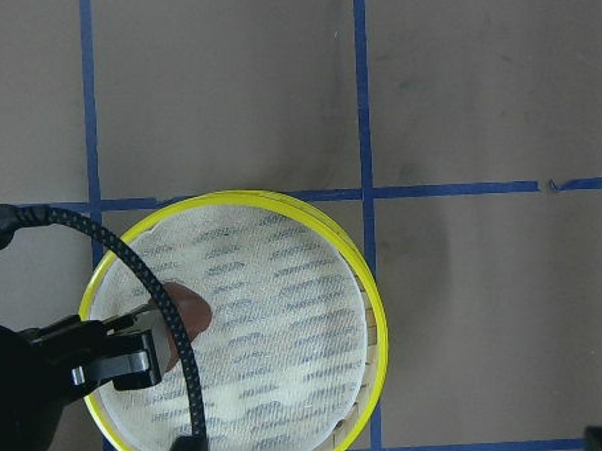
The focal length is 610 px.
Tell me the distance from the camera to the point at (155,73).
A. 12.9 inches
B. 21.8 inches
B

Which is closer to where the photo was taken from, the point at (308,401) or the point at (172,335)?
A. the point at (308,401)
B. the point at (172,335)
B

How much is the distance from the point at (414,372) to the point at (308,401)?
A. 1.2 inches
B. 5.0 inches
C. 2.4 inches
B

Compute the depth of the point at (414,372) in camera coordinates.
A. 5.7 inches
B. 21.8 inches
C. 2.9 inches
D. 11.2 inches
B

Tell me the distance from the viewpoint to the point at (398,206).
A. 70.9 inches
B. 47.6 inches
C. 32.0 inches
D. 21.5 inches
D

